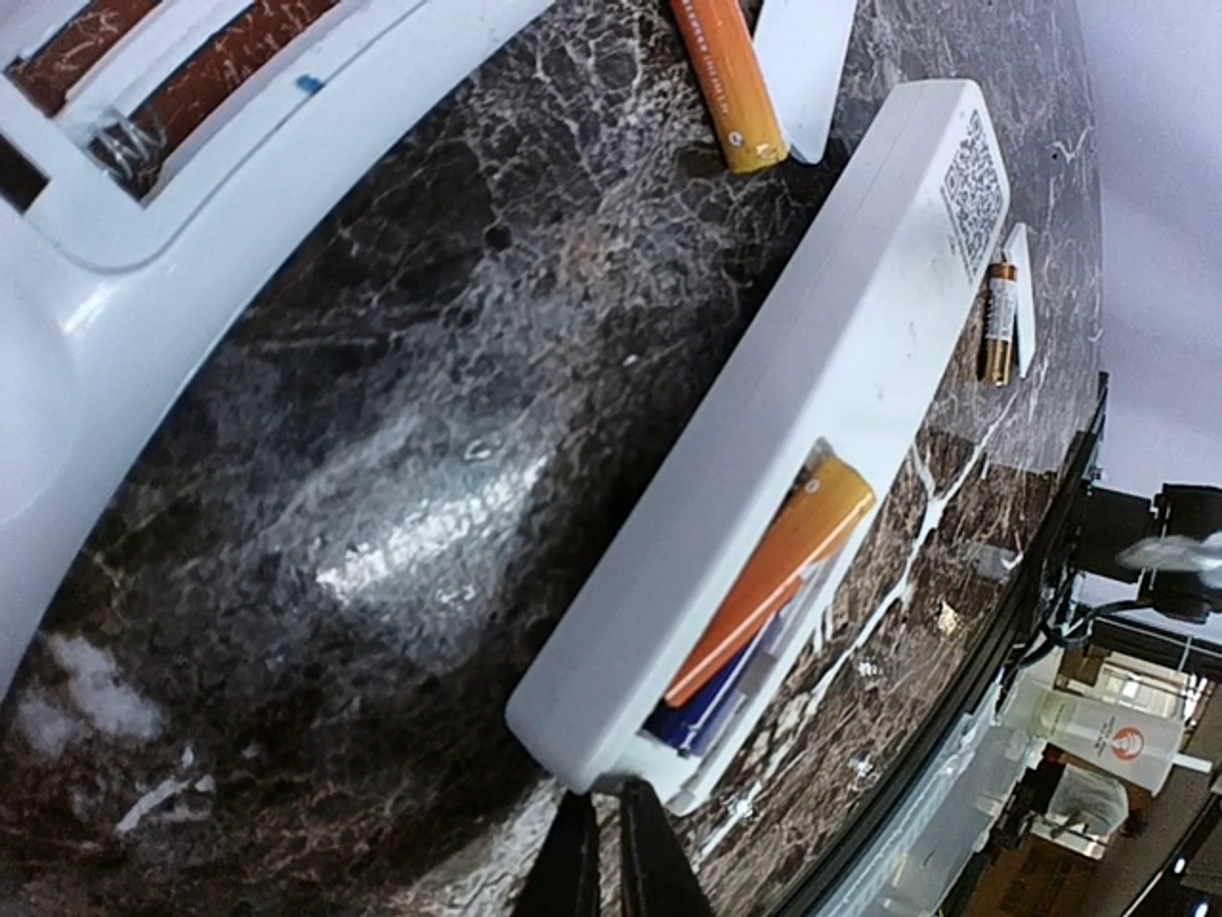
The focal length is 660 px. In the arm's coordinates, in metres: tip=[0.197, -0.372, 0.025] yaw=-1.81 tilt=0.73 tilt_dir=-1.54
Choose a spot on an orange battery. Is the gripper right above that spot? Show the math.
Orange battery: pixel (821, 514)
Where the gripper would land: (557, 767)
Offset right in the picture ≈ 0.032 m
Offset up in the picture ≈ 0.044 m
Picture right, in the arm's axes = (cos(yaw), sin(yaw)) = (cos(-1.81), sin(-1.81)) = (-0.237, -0.972)
Picture up, in the arm's axes = (-sin(yaw), cos(yaw)) = (0.972, -0.237)
Move = offset right × picture right + offset up × picture up = 0.032 × (-0.237, -0.972) + 0.044 × (0.972, -0.237) = (0.035, -0.042) m
Target = tip + move = (0.197, -0.372) + (0.035, -0.042) = (0.232, -0.414) m
Distance to move = √(0.035² + (-0.042)²) = 0.055 m
Lined up (within 0.02 m)? 0.055 ≥ 0.02, so no
